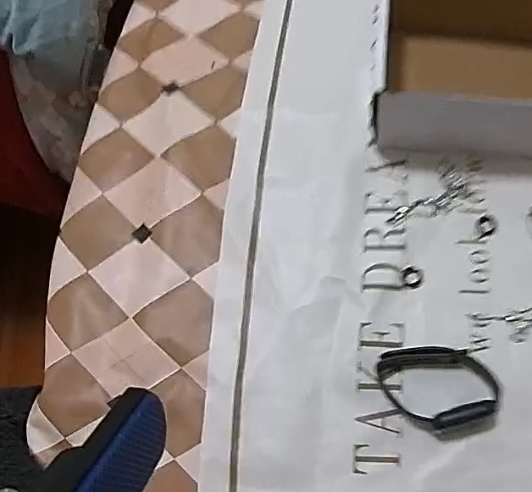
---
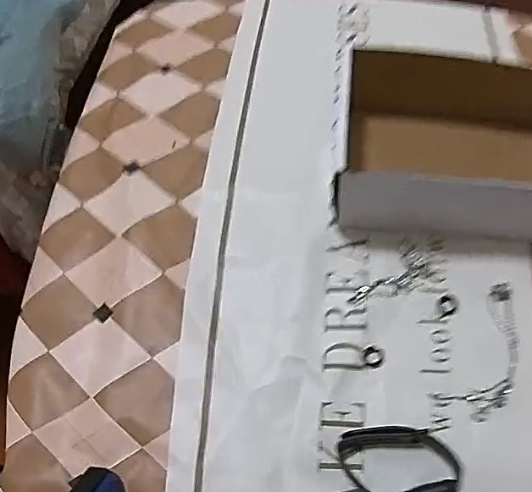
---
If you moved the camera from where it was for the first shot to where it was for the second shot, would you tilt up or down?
Up.

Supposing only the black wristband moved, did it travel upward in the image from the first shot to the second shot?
No.

